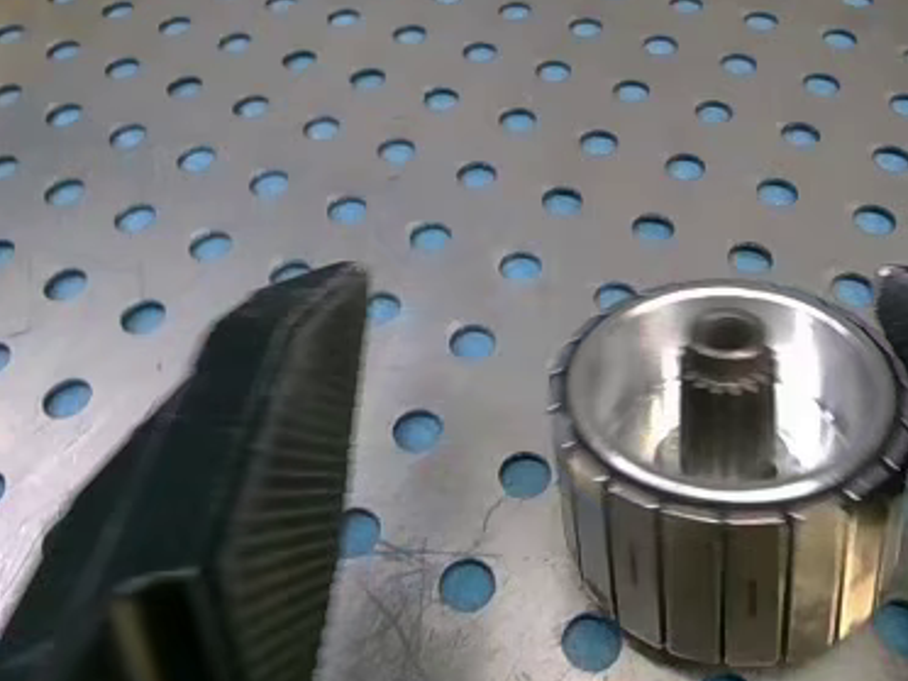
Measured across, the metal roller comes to 0.032 m.
